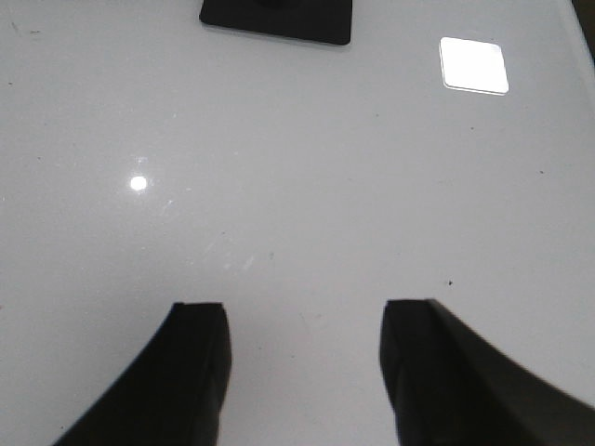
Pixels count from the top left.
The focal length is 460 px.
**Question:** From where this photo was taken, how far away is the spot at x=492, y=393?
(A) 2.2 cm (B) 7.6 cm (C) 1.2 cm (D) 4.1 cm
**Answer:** B

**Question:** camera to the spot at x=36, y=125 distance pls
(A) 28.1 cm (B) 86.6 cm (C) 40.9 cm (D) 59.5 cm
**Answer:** C

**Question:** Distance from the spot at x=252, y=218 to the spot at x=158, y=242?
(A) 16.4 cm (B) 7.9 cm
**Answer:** B

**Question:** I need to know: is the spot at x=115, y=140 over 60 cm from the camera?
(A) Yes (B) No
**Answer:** B

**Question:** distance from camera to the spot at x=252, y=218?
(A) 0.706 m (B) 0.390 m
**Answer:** B

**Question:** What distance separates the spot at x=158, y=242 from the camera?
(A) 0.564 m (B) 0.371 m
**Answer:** B

